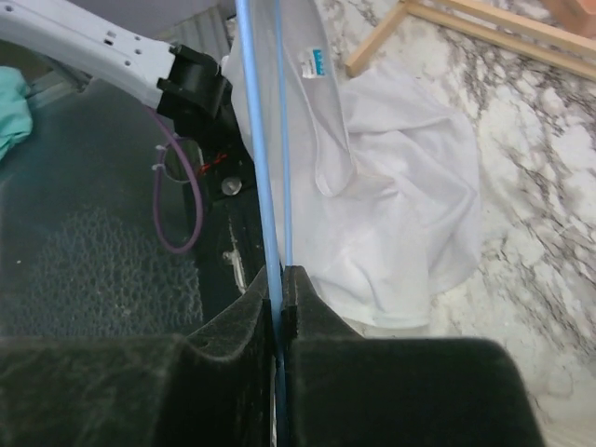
white t-shirt (x, y): (401, 196)
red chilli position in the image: no red chilli in view
distance from camera to the point at (424, 34): 522 mm
depth at the marble table near (549, 308): 371 mm
